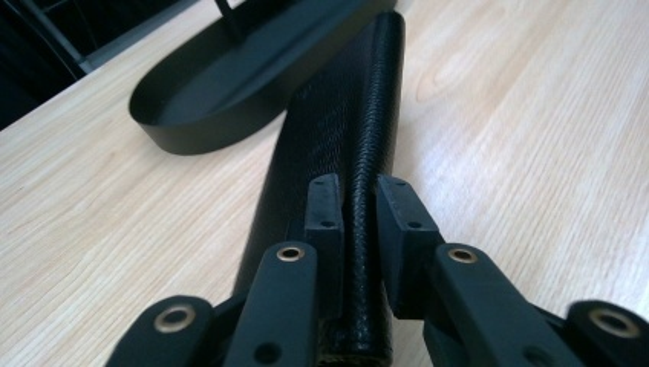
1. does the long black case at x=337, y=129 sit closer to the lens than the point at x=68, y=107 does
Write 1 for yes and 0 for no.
1
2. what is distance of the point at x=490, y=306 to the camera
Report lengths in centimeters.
5.6 cm
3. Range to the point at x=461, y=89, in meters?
0.222 m
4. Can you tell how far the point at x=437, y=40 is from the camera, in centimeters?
26.6 cm
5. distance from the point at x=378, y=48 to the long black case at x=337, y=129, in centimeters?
5.5 cm
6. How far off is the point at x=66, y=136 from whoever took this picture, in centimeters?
34.6 cm
